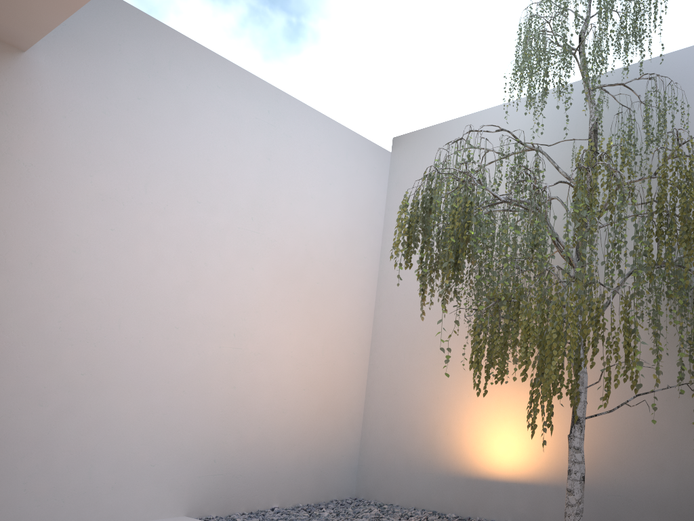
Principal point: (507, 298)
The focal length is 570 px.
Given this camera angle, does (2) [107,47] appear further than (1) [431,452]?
No

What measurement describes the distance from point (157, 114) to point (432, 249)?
2199 millimetres

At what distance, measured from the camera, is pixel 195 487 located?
3811mm

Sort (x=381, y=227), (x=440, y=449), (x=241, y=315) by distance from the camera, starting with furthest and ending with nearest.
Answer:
(x=381, y=227) > (x=440, y=449) > (x=241, y=315)

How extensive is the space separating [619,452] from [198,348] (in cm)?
294

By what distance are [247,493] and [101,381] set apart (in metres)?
1.29

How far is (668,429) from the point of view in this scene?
11.9 ft

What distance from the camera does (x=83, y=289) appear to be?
3329 mm

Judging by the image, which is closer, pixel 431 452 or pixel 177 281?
pixel 177 281

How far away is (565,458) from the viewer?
3960 millimetres

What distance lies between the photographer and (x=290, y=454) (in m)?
4.44

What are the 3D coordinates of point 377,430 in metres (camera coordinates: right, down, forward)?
(-1.11, 1.14, 4.95)

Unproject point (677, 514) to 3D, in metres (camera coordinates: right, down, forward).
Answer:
(1.07, 1.32, 3.49)

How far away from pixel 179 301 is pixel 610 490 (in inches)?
123

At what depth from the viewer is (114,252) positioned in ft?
11.4

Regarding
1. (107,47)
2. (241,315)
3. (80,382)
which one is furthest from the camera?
(241,315)

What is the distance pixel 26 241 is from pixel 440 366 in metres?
2.78

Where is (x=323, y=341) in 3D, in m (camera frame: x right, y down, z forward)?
(-1.53, 0.36, 4.77)

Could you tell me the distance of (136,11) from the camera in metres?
3.67

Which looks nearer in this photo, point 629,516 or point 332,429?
point 629,516

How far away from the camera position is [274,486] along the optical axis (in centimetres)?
431

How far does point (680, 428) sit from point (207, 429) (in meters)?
3.15

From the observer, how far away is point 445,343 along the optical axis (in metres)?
4.74
